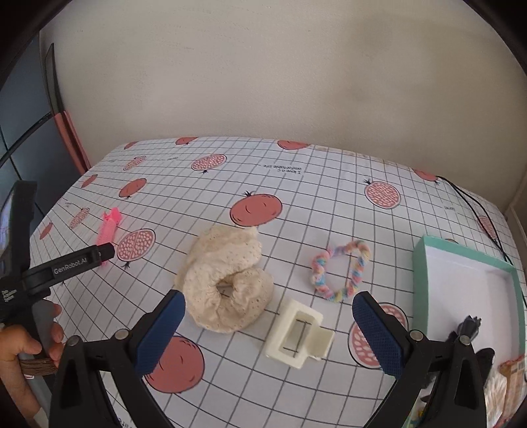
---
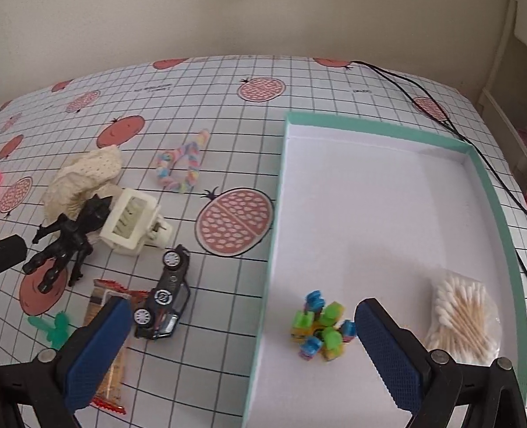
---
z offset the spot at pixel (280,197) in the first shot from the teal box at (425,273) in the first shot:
0.13 m
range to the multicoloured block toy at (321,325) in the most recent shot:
0.14 m
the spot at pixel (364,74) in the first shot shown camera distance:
0.28 m
